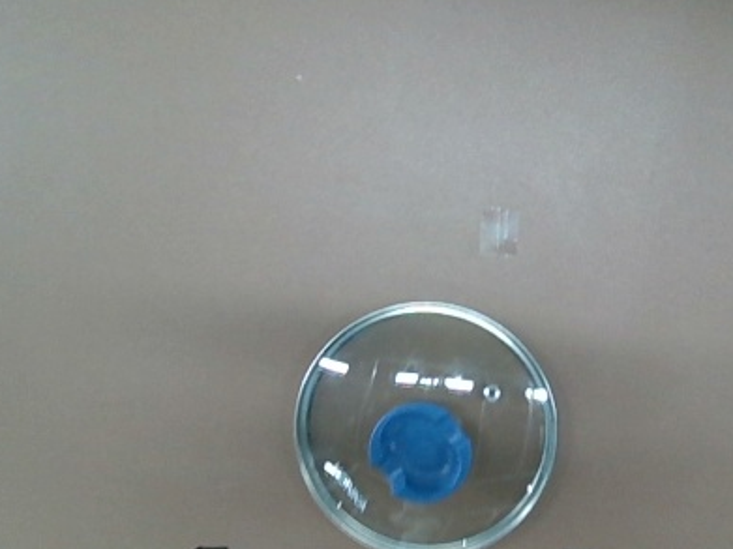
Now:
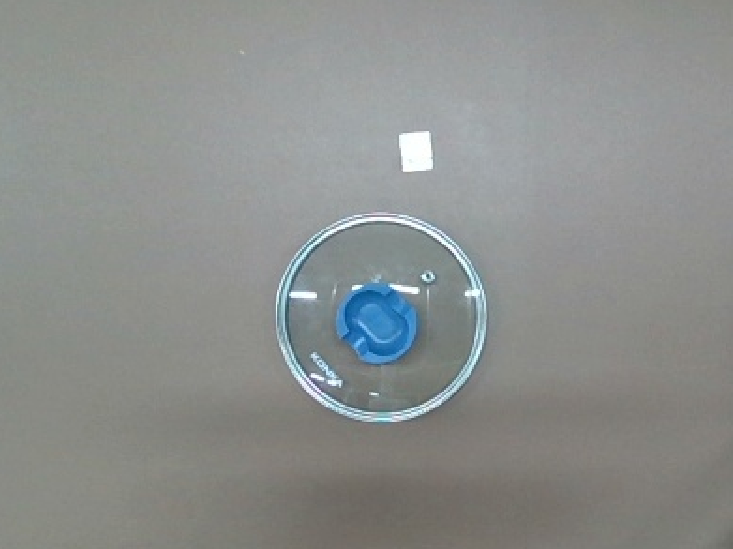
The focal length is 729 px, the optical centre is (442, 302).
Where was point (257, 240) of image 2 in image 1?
[286, 314]
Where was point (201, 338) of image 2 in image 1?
[201, 421]
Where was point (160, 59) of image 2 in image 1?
[196, 72]
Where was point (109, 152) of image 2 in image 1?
[119, 180]
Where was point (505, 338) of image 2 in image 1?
[574, 477]
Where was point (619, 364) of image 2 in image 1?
[712, 529]
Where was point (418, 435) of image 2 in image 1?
out of view
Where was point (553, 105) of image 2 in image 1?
[682, 198]
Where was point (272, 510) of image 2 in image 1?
out of view
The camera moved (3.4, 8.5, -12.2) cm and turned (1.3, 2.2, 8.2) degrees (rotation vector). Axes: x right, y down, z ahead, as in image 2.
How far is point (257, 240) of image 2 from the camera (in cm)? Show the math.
In image 1: (286, 314)
Lens distortion: small
Without the rotation = (286, 314) rotated by (-1.3, -2.2, -8.2) degrees = (261, 355)
Parallax in y = 355 - 240 = 115 px
Pixels from centre = 355 - 302 = 53 px
Depth = (focal length * move down - pixels from centre * move ahead) / parallax = (729 * 8.5 - 53 * (-12.2)) / 115 = (6196.5 - (-646.6)) / 115 = 6843.1 / 115 = 59.5 cm
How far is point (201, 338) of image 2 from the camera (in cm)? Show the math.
In image 1: (201, 421)
Lens distortion: small
Without the rotation = (201, 421) rotated by (-1.3, -2.2, -8.2) degrees = (190, 476)
Parallax in y = 476 - 338 = 138 px
Pixels from centre = 476 - 302 = 174 px
Depth = (focal length * move down - pixels from centre * move ahead) / parallax = (729 * 8.5 - 174 * (-12.2)) / 138 = (6196.5 - (-2122.8)) / 138 = 8319.3 / 138 = 60.3 cm
